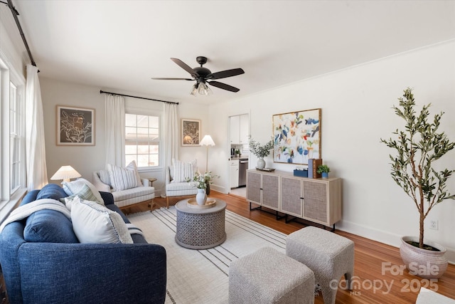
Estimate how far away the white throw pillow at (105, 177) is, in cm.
393.4
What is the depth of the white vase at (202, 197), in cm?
278.3
